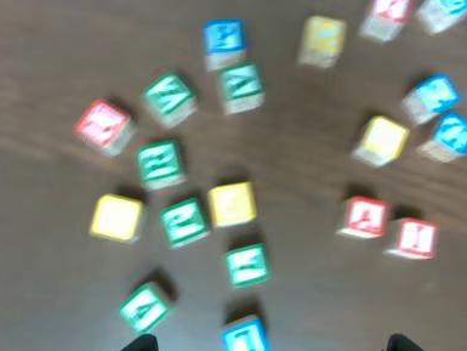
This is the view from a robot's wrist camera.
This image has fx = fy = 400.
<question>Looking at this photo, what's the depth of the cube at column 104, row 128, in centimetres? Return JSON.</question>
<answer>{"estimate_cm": 31.8}</answer>
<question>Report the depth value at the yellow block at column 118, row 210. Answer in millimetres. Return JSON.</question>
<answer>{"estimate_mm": 312}</answer>
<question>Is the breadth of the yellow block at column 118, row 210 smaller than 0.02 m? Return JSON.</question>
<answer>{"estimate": false}</answer>
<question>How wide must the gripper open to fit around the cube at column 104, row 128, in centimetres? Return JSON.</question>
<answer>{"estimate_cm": 4.1}</answer>
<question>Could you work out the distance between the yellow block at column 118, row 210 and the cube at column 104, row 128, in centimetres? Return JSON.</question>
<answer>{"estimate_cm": 6.8}</answer>
